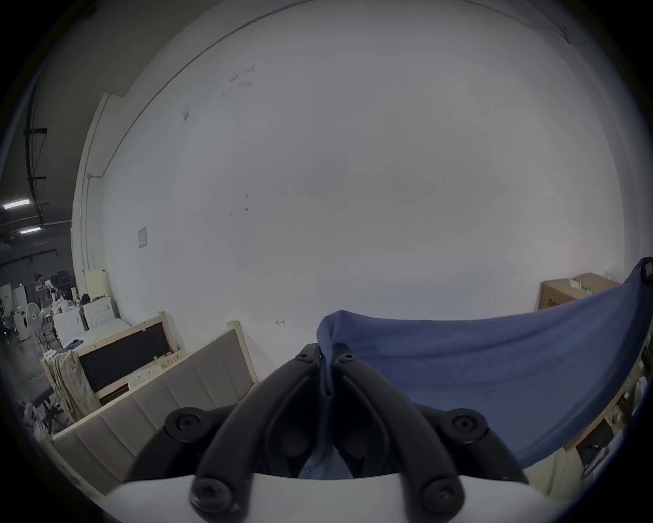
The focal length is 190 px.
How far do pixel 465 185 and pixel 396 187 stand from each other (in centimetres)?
28.2

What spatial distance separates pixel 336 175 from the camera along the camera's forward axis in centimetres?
70.5

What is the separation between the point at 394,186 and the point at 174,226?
131.0cm

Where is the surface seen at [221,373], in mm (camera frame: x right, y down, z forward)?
(-504, 531, 737)

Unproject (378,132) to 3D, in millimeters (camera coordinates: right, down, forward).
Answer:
(201, -510, 631)

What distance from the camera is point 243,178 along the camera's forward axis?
818mm

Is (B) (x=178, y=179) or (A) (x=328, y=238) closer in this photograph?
(A) (x=328, y=238)

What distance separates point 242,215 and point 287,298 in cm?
44.7

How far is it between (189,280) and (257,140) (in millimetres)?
921

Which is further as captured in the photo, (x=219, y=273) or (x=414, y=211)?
(x=219, y=273)

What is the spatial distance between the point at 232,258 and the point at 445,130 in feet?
3.681

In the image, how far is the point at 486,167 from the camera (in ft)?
1.735

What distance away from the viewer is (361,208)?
700mm

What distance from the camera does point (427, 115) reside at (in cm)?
56.1

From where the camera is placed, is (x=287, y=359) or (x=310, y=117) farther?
(x=287, y=359)

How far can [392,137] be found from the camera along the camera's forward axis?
2.033ft

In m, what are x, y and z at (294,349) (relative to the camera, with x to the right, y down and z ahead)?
(-0.158, 0.425, 0.878)

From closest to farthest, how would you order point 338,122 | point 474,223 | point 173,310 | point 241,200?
point 474,223, point 338,122, point 241,200, point 173,310

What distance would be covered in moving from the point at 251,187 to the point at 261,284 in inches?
17.90

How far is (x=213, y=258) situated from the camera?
935 mm

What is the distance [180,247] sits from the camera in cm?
101.7

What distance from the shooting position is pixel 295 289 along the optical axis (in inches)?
32.46

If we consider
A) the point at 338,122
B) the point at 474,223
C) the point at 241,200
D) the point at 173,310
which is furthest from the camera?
the point at 173,310
